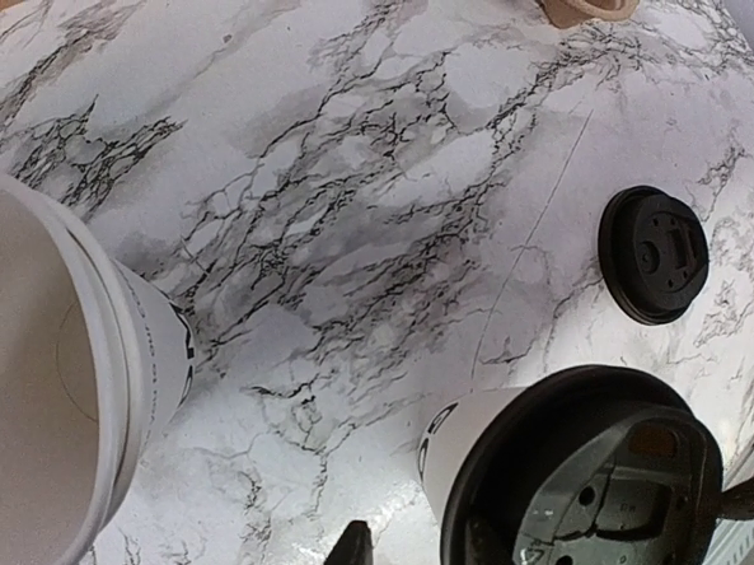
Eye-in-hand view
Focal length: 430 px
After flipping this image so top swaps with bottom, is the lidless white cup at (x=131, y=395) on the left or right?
left
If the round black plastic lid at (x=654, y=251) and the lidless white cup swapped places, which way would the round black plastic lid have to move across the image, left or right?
left
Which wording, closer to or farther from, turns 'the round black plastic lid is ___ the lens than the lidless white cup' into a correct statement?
farther from
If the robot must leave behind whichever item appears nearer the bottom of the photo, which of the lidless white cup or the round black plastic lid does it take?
the round black plastic lid
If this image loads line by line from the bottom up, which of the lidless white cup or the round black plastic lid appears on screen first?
the lidless white cup
